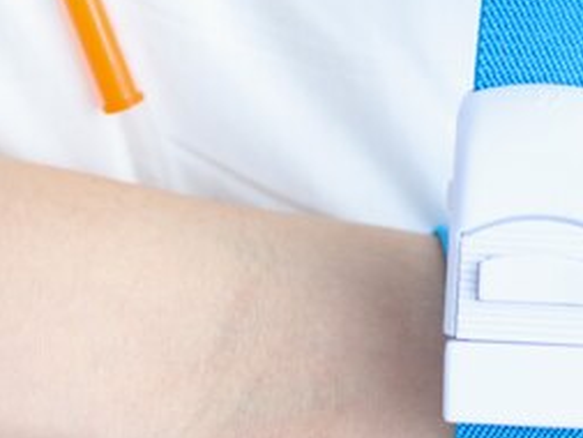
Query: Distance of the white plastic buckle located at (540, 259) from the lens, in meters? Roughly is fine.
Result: 0.37
